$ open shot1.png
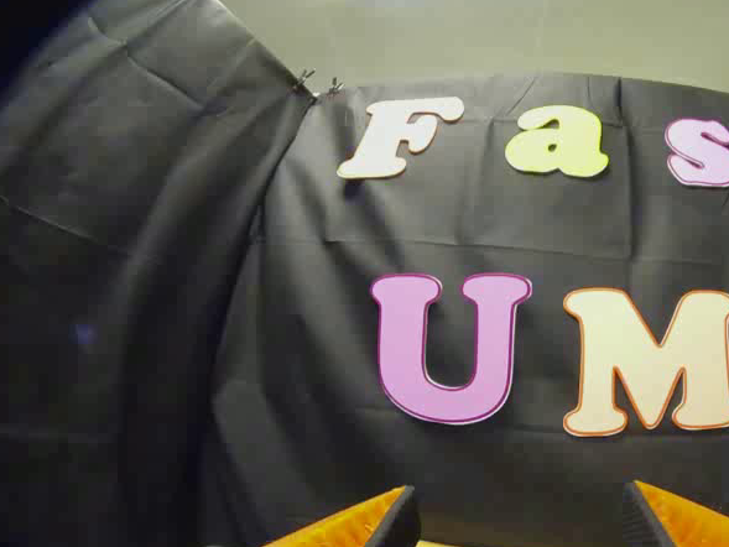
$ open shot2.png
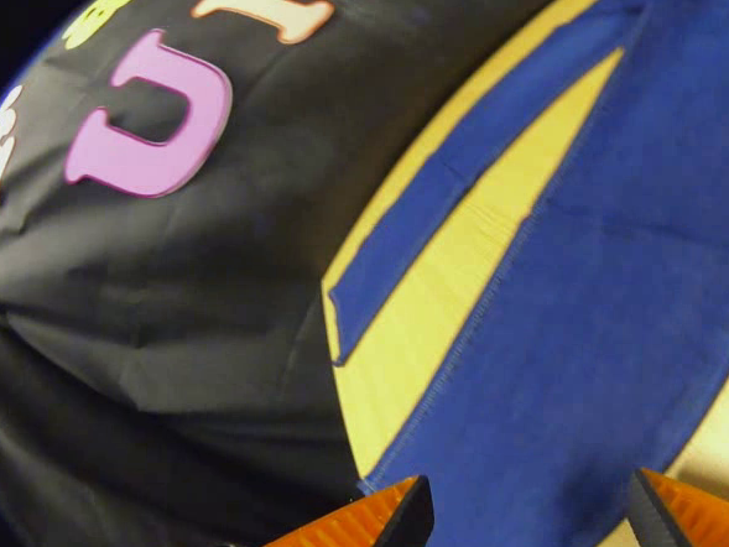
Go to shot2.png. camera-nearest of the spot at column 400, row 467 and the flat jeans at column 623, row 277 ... The flat jeans at column 623, row 277.
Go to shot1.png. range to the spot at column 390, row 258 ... 92.1 cm.
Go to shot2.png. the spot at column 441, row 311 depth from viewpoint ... 37.7 cm.
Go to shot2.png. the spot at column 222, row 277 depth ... 79.7 cm.
